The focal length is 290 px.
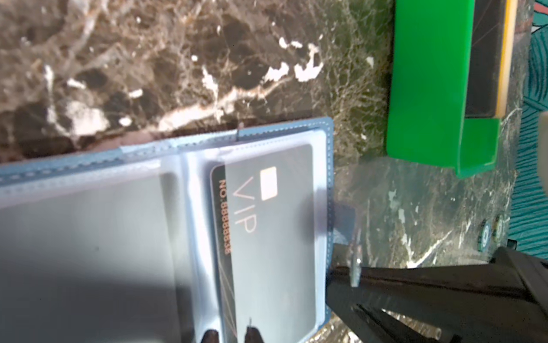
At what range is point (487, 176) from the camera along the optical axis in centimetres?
41.5

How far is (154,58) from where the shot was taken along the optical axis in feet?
0.281

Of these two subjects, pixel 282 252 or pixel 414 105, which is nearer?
pixel 282 252

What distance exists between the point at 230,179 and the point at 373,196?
12.7 cm

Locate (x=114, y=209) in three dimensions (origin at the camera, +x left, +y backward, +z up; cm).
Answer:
(4.3, -7.3, -1.0)

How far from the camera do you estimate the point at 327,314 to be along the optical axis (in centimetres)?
16.3

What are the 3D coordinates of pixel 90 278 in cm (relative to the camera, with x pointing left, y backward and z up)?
(4.8, -6.9, -2.6)

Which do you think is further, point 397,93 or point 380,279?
point 397,93

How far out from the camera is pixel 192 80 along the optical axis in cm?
9.6

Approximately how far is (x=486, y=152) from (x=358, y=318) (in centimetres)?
14.9

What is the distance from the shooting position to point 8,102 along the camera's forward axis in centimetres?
6.0

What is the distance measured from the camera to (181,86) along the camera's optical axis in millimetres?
93

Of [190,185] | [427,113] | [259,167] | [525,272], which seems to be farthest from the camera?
[427,113]

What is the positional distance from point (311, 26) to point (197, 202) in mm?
94

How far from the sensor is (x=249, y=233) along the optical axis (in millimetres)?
110

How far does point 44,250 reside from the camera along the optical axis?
0.061 meters

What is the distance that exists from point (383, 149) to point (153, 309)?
16.7 cm

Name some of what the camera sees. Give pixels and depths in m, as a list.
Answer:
- marble table (47, 39): 0.065 m
- green tray (425, 61): 0.178 m
- card holder (73, 250): 0.066 m
- black VIP card (271, 242): 0.119 m
